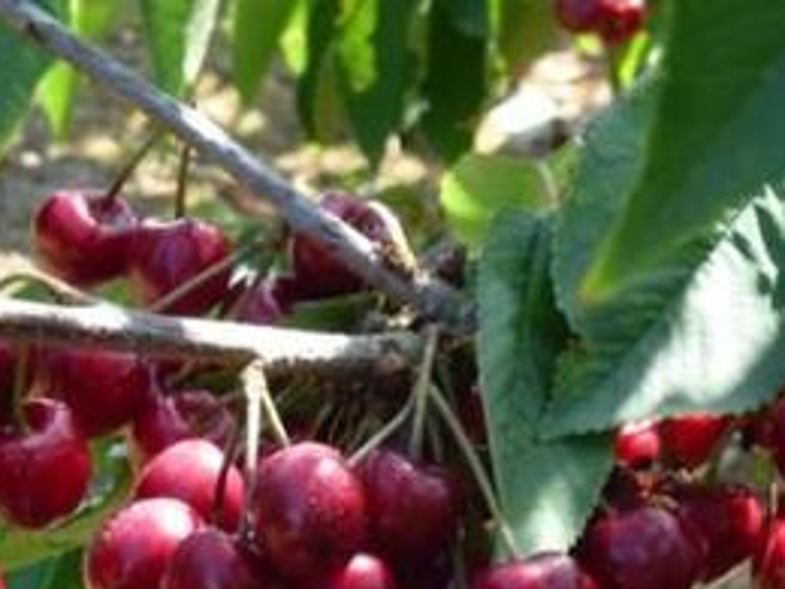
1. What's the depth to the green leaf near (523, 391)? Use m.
0.605 m.
